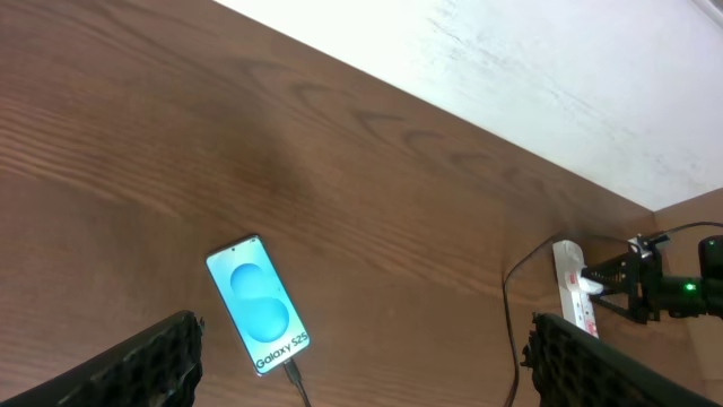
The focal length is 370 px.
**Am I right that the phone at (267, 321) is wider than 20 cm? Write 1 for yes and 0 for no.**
0

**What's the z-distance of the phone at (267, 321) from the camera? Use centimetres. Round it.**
42

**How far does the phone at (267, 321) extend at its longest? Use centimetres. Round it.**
15

